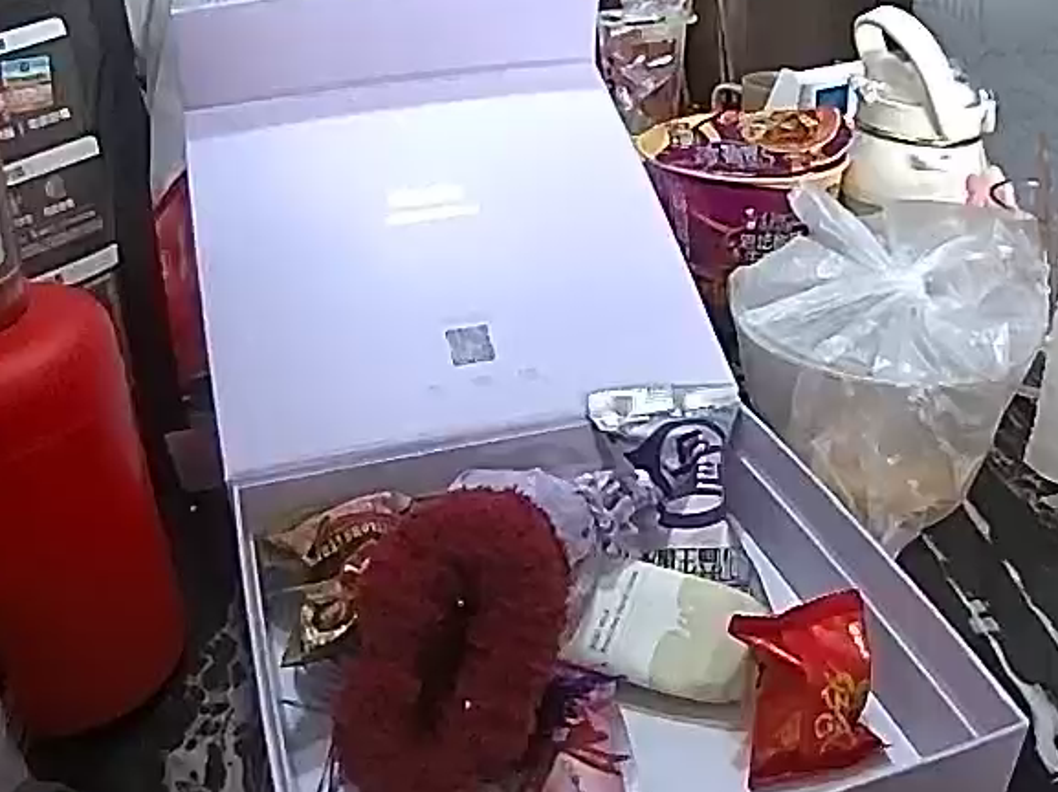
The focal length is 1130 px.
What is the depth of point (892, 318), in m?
0.470
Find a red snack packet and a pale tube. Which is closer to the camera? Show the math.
Red snack packet: pixel (807, 692), depth ≈ 36.1 cm
Pale tube: pixel (668, 637), depth ≈ 40.6 cm
Compare the depths: 36.1 < 40.6
Answer: red snack packet
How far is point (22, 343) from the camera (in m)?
0.341
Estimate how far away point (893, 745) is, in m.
0.385
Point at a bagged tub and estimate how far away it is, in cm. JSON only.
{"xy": [886, 363], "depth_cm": 45.2}
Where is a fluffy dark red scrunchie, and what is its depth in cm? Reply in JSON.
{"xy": [446, 646], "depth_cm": 34.8}
